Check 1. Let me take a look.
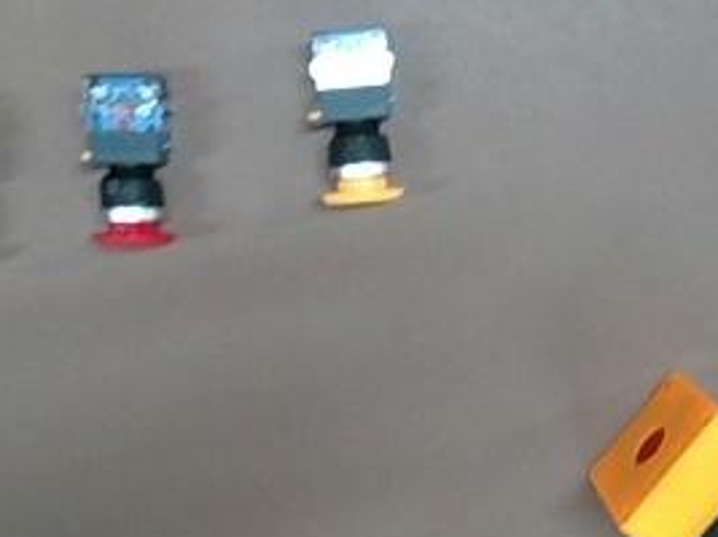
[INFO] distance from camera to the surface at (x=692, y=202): 51.8 cm
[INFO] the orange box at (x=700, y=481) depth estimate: 46.4 cm
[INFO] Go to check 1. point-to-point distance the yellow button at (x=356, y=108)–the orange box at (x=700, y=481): 23.1 cm
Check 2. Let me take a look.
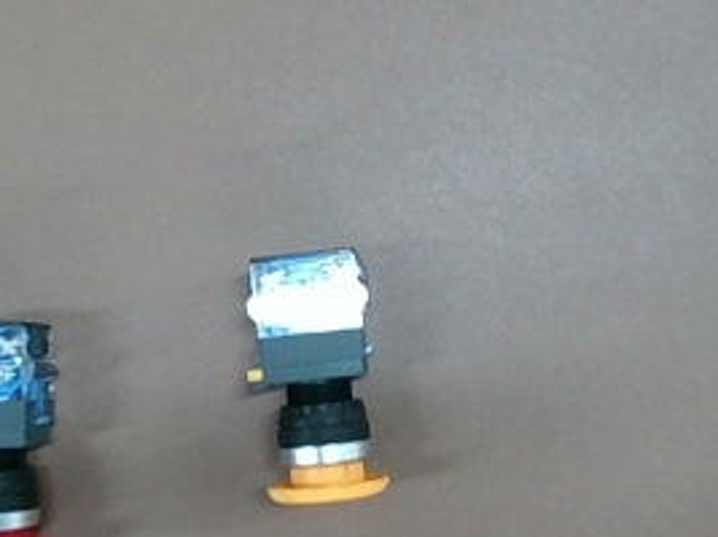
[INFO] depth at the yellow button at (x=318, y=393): 32.3 cm
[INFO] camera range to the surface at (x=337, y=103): 34.9 cm
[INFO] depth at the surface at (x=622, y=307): 34.4 cm
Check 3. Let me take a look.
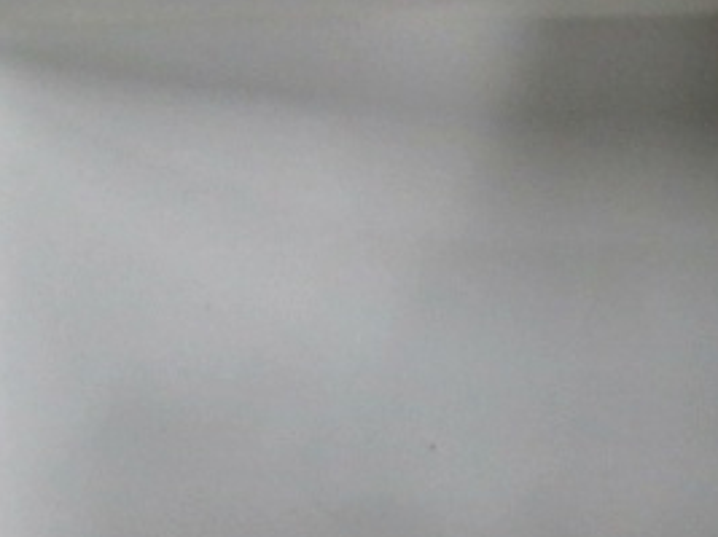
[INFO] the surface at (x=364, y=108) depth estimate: 21.0 cm
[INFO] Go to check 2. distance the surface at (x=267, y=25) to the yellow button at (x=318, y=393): 12.1 cm
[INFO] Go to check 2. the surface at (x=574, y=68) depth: 34.7 cm
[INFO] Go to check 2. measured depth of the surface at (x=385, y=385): 34.5 cm
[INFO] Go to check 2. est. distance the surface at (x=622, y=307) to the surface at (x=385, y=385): 8.3 cm
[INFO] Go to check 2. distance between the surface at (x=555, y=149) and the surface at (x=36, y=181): 17.0 cm
